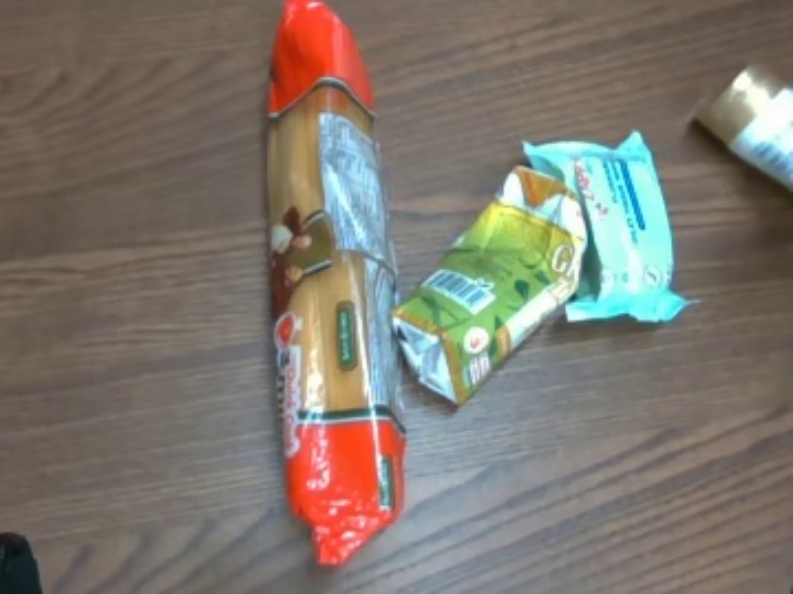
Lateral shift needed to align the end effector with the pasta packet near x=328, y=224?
3.7 centimetres to the left.

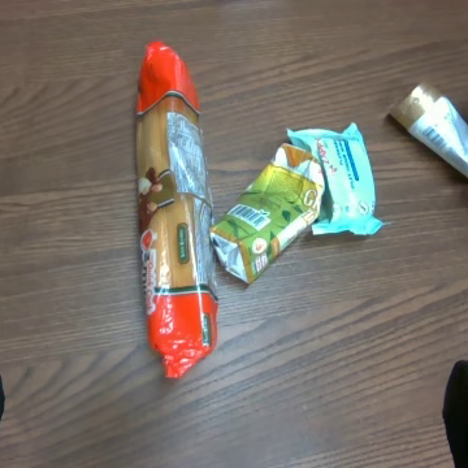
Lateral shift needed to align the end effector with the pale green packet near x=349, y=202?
12.3 centimetres to the right.

